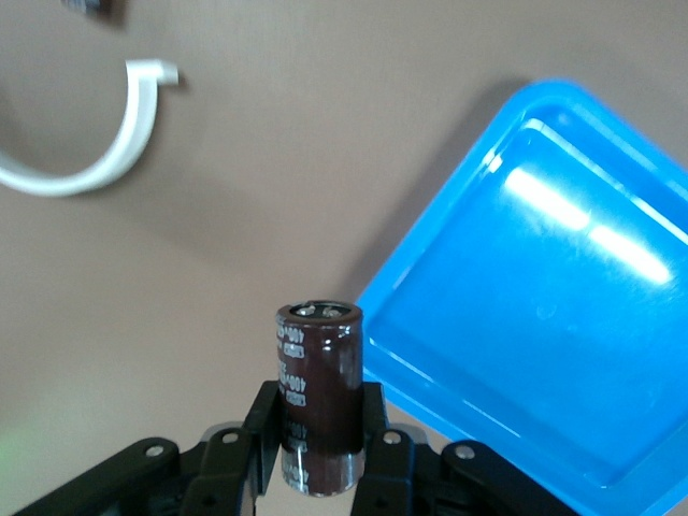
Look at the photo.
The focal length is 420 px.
the capacitor located at <319, 397> to the tray located at <453, 278> straight line = 222mm
lens-to-capacitor located at <319, 397> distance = 135mm
point <226, 401> range from camera = 381mm
direct distance point <387, 134>–point <569, 312> = 205mm
point <569, 312> range from camera = 338mm
